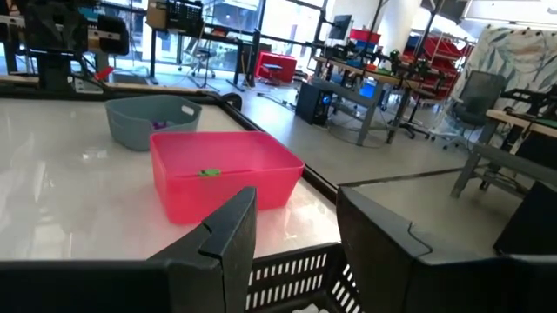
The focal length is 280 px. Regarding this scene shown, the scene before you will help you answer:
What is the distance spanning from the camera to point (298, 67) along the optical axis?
5.044 meters

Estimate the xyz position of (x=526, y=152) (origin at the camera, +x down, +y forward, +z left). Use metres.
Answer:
(-0.039, 2.435, -2.156)

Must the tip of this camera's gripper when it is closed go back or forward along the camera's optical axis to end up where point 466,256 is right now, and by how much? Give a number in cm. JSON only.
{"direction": "back", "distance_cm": 5.2}

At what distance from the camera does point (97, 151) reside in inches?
16.44

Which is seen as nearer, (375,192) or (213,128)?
(213,128)

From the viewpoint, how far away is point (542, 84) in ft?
10.945

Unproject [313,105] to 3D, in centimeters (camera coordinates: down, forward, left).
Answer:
(-71.9, 397.5, -50.9)

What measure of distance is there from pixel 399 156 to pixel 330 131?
90.9 centimetres

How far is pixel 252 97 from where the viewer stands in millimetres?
4382

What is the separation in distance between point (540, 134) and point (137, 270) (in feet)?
10.560

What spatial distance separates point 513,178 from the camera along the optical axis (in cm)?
275.1

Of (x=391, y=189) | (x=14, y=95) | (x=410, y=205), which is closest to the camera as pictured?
(x=14, y=95)

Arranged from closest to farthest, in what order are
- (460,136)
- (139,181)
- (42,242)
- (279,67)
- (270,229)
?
(42,242), (270,229), (139,181), (460,136), (279,67)

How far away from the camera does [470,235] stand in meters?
2.099

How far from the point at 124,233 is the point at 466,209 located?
291.5 cm

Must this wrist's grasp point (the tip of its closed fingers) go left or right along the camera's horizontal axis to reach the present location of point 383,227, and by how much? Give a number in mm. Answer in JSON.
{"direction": "right", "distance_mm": 17}

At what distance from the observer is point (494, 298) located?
0.135 feet

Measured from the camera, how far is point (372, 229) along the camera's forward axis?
7.8cm

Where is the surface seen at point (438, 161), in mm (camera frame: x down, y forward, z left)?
(53, 3579, -2040)

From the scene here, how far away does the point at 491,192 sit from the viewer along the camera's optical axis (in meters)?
2.983

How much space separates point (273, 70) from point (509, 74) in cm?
334.0

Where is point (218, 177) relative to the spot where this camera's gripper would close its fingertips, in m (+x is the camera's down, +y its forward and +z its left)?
(0.004, 0.205, 0.075)

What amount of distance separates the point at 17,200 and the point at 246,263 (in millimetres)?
339

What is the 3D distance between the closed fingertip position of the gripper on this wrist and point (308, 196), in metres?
0.332

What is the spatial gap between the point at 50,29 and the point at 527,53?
4.698 meters

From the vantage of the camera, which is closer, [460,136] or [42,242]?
[42,242]

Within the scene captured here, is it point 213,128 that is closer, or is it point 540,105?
point 213,128
